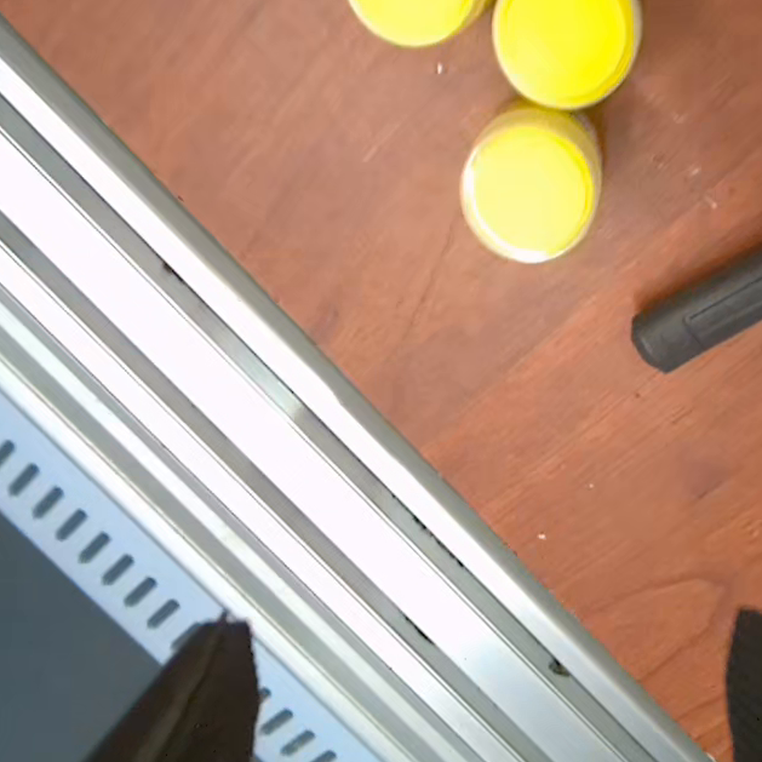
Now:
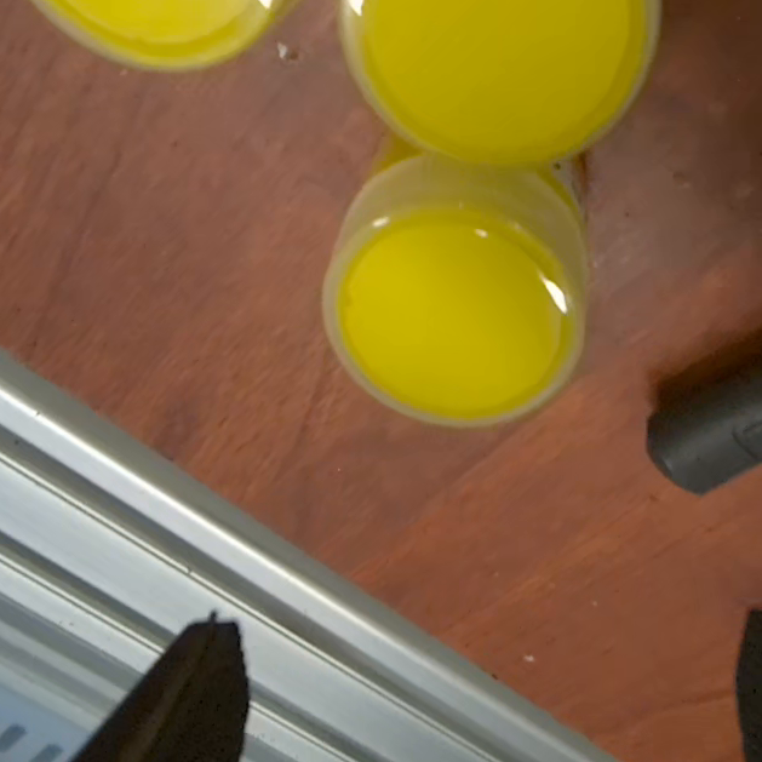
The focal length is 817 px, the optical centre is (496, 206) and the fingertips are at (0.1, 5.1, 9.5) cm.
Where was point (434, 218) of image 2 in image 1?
[522, 135]
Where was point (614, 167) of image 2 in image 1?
[621, 150]
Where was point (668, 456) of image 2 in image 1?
[644, 336]
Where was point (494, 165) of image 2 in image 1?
[555, 109]
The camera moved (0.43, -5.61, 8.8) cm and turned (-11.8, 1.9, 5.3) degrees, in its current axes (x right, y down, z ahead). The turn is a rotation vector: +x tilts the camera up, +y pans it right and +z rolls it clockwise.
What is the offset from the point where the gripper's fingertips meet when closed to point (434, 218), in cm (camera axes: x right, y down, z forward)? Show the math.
In image 1: (522, 135)
Lens distortion: small
Corrected for the turn = (522, 135) rotated by (11.8, -1.9, -5.3) degrees = (480, -41)
Shift in y = -41 - 218 = -259 px
Pixels from centre = -41 - 206 = -247 px
Depth = (focal length * move down - pixels from centre * move ahead) / shift = (817 * (-5.61) - (-247) * 8.8) / (-259) = (-4583.37 - (-2173.6)) / (-259) = -2409.77 / (-259) = 9.3 cm
Right of the camera = (x - centre x) * depth / focal length = (434 - 496) * 9.3 / 817 = -0.7 cm
Down from the camera = (y - centre y) * depth / focal length = (218 - 206) * 9.3 / 817 = 0.1 cm
From the fingertips = (right, down, depth) - fingertips = (-0.7, 0.1, 9.3) - (0.1, 5.1, 9.5) = (-0.8, -5.0, -0.2) cm
If I closed now, would that point be between the fingertips? no
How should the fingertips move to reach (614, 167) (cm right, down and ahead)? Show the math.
In image 1: (621, 150)
Lens distortion: small
Corrected for the turn = (621, 150) rotated by (11.8, -1.9, -5.3) degrees = (584, -34)
Shift in y = -34 - 167 = -201 px
Pixels from centre = -34 - 206 = -240 px
Depth = (focal length * move down - pixels from centre * move ahead) / shift = (817 * (-5.61) - (-240) * 8.8) / (-201) = (-4583.37 - (-2112)) / (-201) = -2471.37 / (-201) = 12.3 cm
Right of the camera = (x - centre x) * depth / focal length = (614 - 496) * 12.3 / 817 = 1.8 cm
Down from the camera = (y - centre y) * depth / focal length = (167 - 206) * 12.3 / 817 = -0.6 cm
From the fingertips = (right, down, depth) - fingertips = (1.8, -0.6, 12.3) - (0.1, 5.1, 9.5) = (1.7, -5.7, 2.8) cm
If I closed now, would that point be between the fingertips? no
